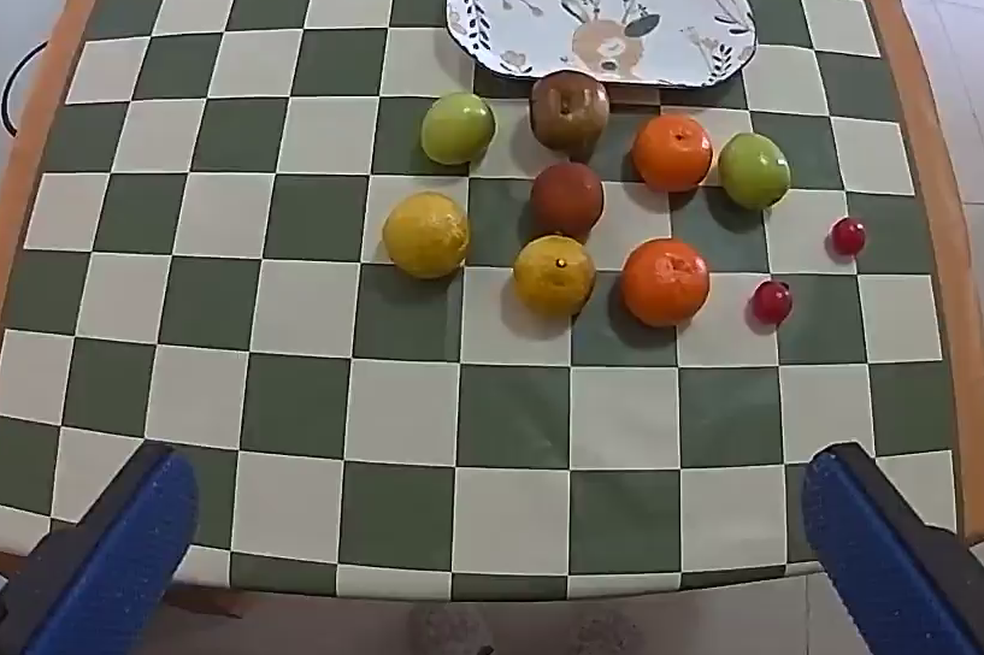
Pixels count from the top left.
**Project the centers of the brown pear located at (571, 112) and the lemon located at (423, 236) onto the image's horizontal axis. Which end of the resulting interval, right or left, comes from the brown pear located at (571, 112)?**
right

**Suppose the wrist-camera picture is spun 180 degrees. Of the brown pear located at (571, 112) or the lemon located at (423, 236), which ends up closer to the image's top?**
the lemon

**Which vertical line of a 3x3 composition grid lies farther from the oval floral plate located at (713, 12): right or left?**
left

